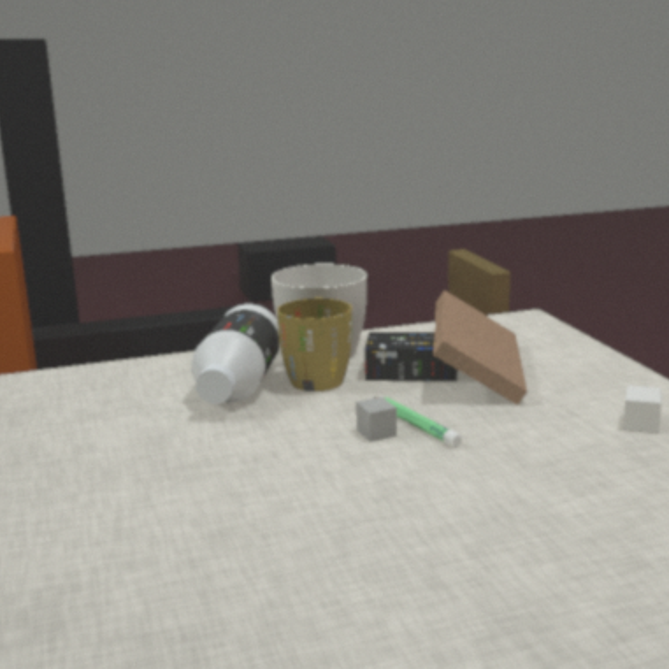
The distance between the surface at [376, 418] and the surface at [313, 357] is 0.113 m.
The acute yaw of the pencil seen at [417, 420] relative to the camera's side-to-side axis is 58°.
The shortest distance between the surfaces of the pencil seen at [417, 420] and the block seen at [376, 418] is 0.015 m.
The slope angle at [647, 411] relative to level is 89°.
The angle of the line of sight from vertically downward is 72°.
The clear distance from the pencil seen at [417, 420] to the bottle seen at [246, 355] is 0.097 m.
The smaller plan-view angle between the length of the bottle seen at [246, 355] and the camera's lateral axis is 82°.
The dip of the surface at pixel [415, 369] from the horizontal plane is 90°.
